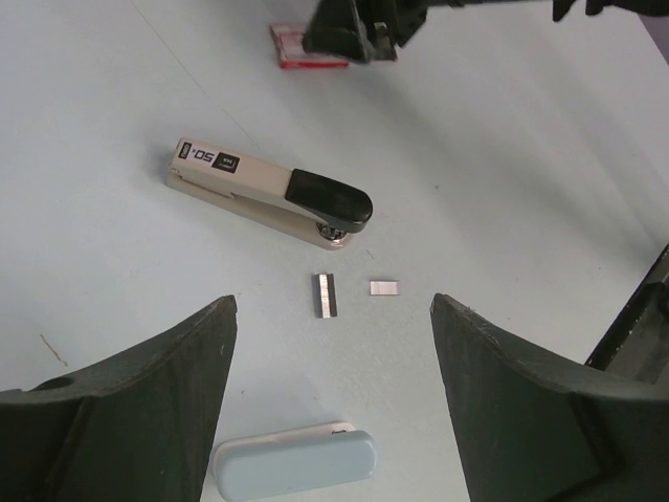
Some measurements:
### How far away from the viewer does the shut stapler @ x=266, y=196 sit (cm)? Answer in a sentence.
The depth of the shut stapler @ x=266, y=196 is 28.9 centimeters.

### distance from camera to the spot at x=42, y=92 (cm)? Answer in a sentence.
Measured from the camera, the spot at x=42, y=92 is 28.5 centimeters away.

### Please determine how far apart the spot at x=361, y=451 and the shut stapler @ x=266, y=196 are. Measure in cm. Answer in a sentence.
In the real scene, the spot at x=361, y=451 and the shut stapler @ x=266, y=196 are separated by 18.5 centimeters, point to point.

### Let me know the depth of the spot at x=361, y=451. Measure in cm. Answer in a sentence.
The camera sees the spot at x=361, y=451 at a depth of 27.1 centimeters.

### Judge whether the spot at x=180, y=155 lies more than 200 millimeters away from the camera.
Yes

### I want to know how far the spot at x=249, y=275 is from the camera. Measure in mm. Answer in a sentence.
The range from the camera to the spot at x=249, y=275 is 316 millimeters.

